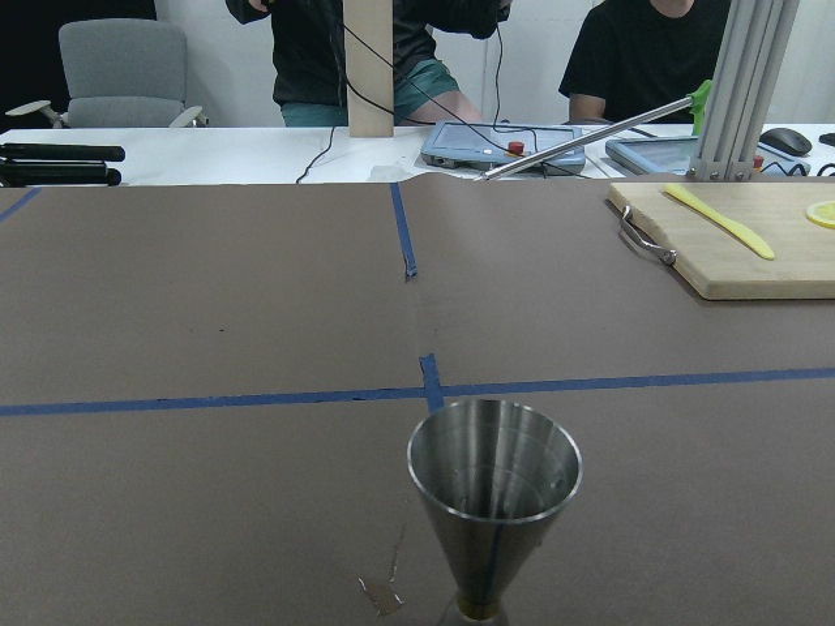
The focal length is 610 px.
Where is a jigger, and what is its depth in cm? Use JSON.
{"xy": [493, 468], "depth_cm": 18.8}
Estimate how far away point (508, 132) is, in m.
1.148
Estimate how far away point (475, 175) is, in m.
1.073
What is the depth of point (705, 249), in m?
0.525
